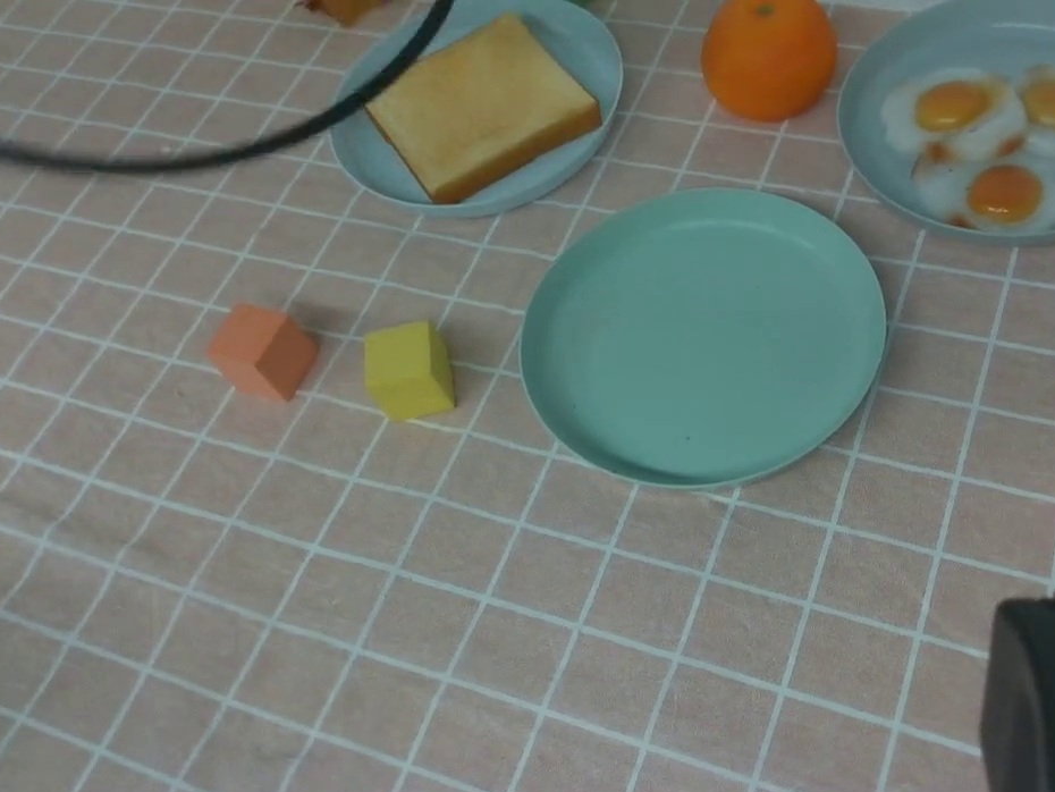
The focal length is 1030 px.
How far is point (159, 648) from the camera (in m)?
0.495
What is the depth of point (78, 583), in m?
0.521
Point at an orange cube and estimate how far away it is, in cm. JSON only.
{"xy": [264, 350], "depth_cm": 53.8}
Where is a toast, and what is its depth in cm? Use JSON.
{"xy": [486, 106], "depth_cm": 60.4}
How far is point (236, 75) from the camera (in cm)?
72.4
